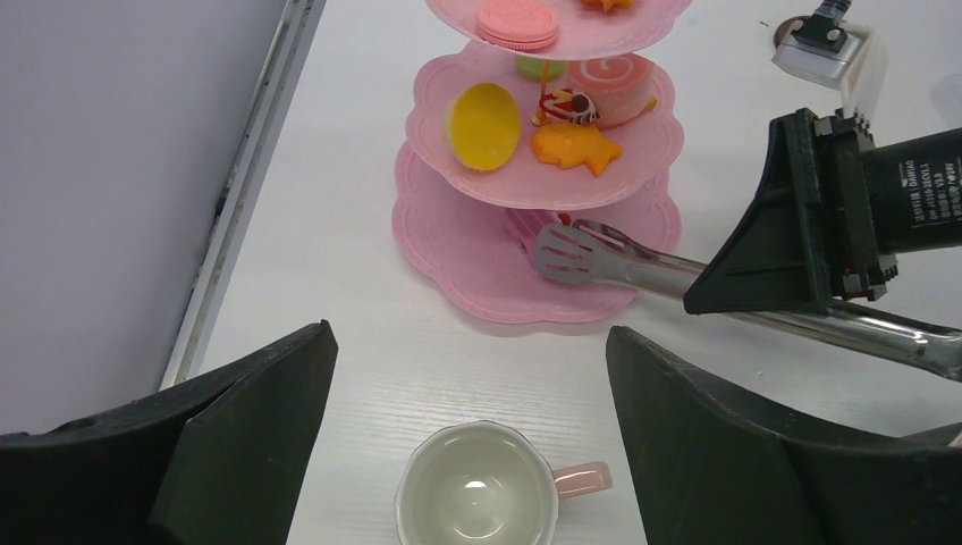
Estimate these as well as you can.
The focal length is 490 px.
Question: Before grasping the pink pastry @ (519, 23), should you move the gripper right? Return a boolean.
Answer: True

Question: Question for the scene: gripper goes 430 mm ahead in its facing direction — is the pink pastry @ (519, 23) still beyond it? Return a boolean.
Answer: False

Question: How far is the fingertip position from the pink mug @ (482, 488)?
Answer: About 178 mm

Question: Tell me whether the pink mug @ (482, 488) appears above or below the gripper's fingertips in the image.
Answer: Below

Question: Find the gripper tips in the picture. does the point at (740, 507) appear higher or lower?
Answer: Lower

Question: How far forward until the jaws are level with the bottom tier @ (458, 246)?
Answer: About 216 mm

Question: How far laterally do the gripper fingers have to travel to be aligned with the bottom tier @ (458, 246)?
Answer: Left: 23 mm

